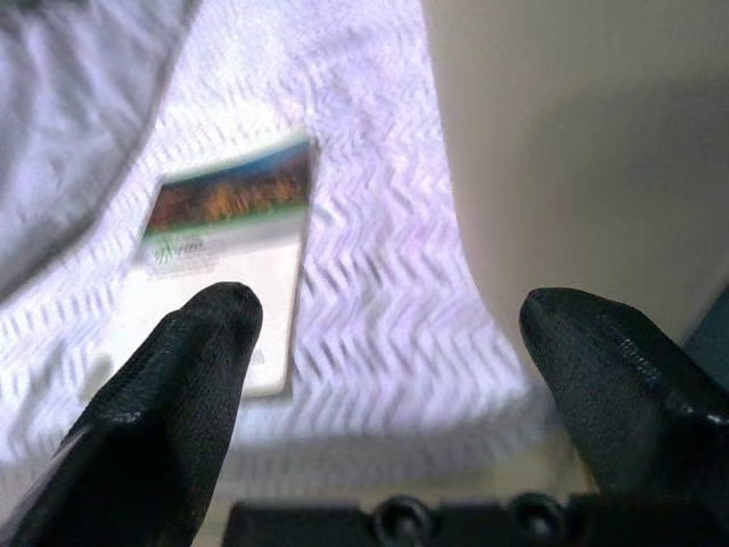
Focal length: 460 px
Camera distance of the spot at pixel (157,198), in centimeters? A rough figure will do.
~49 centimeters
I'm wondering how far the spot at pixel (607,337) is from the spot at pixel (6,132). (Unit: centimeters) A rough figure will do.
~84 centimeters
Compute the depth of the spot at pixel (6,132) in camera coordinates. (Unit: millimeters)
~662 millimeters
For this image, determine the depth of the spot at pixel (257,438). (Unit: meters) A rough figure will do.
~0.34 meters
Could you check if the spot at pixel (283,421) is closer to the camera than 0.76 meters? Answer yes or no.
yes
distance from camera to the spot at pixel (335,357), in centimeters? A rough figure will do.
~34 centimeters
